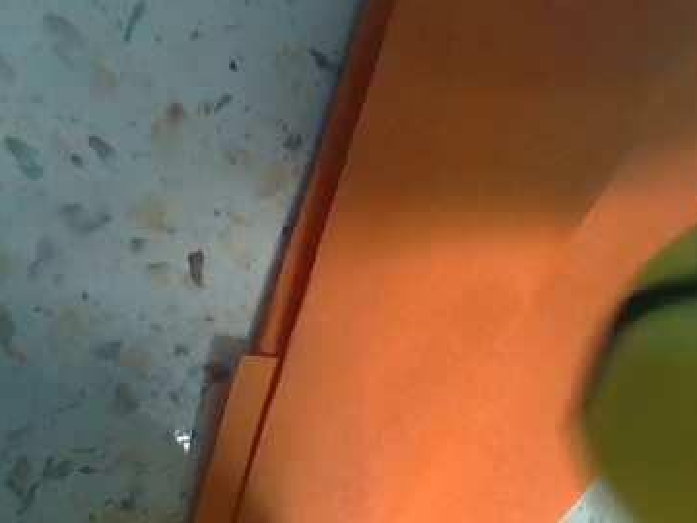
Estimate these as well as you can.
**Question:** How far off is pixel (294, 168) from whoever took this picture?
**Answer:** 8.2 centimeters

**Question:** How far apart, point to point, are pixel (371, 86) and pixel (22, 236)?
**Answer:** 4.1 centimeters

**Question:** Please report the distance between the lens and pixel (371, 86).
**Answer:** 8.6 centimeters

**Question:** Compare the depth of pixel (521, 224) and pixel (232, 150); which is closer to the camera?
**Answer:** pixel (232, 150)

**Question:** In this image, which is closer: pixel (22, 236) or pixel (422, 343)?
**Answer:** pixel (22, 236)

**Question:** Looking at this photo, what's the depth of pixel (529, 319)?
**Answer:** 11.6 centimeters

